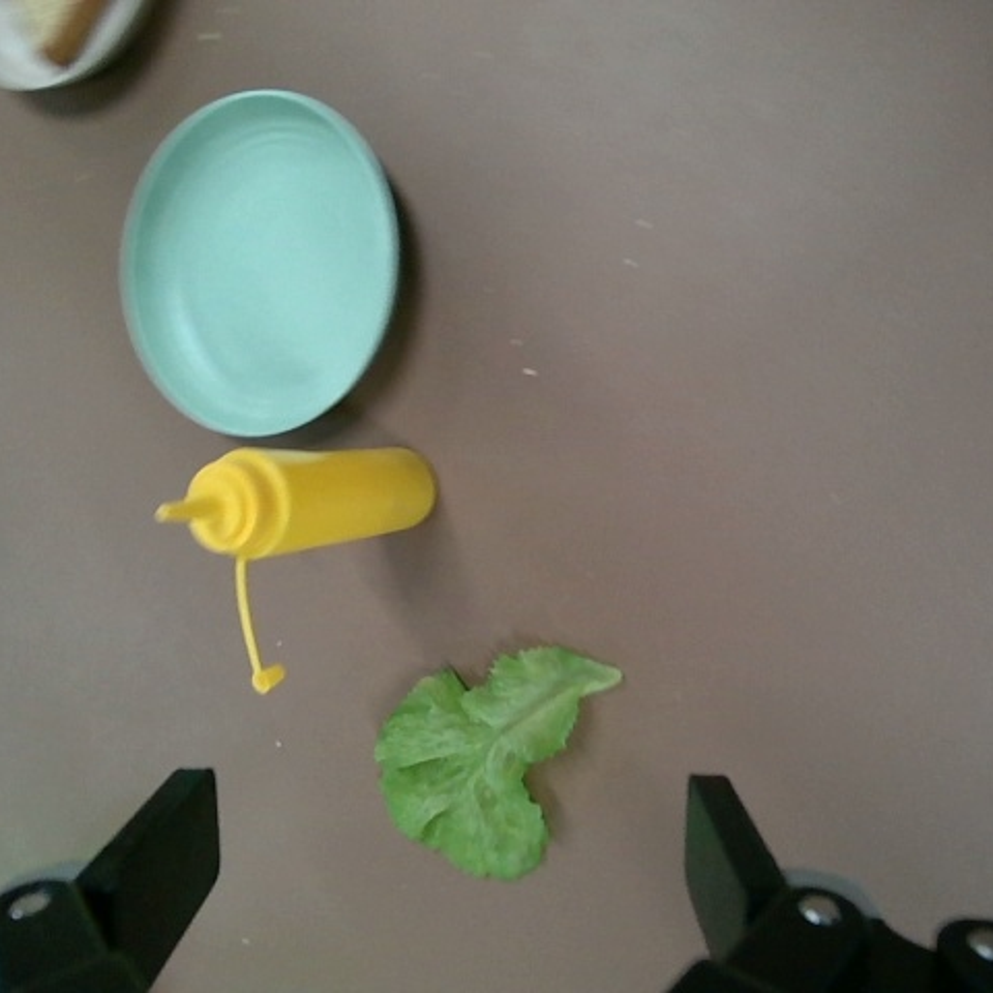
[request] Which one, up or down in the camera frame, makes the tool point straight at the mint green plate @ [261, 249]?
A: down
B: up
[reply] B
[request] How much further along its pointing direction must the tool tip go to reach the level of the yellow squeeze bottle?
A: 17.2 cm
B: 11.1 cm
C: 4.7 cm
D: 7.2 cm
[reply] A
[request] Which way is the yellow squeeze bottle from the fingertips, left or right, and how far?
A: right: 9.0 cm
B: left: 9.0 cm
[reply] B
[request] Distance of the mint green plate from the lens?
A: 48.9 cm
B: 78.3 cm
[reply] A
